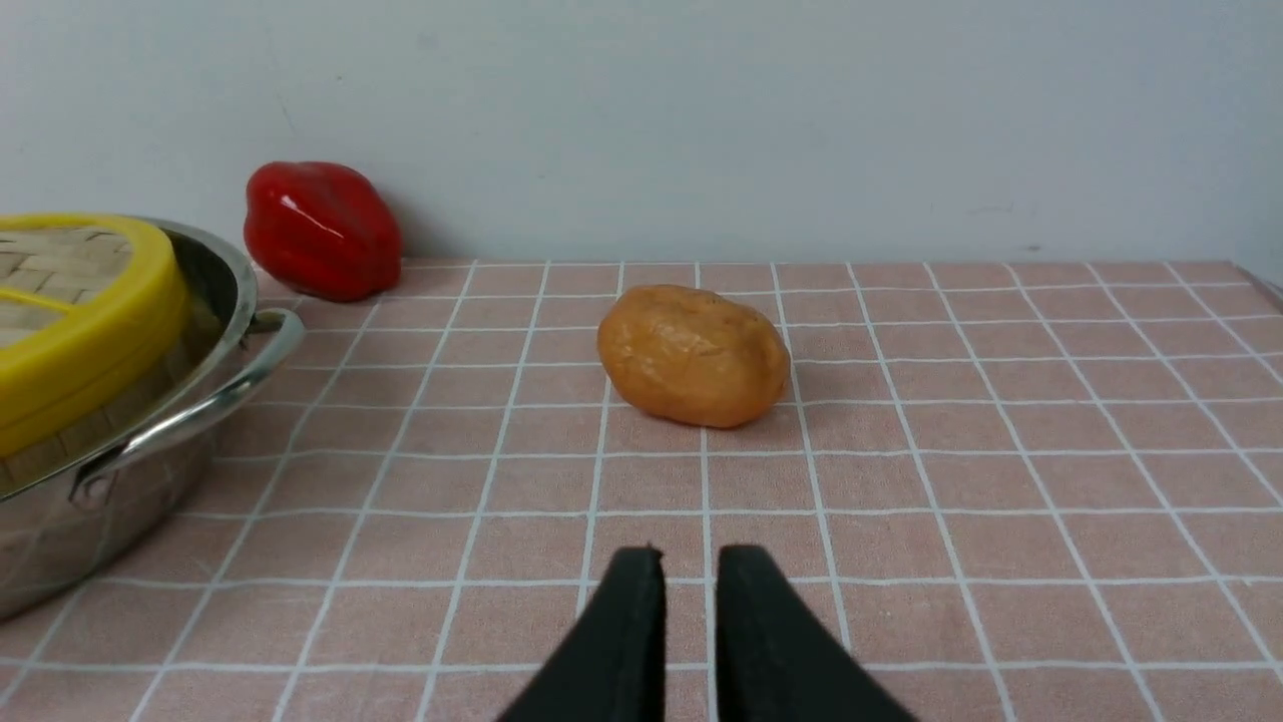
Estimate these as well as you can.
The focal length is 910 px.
[request] If the gripper drifted off the lid and ended up over the brown potato, which way did it drift, right or left?
[reply] Right.
[request] Which side of the lid, right or left from the camera's view, can a gripper come in from sideways with no risk of bumping the brown potato?
[reply] Left.
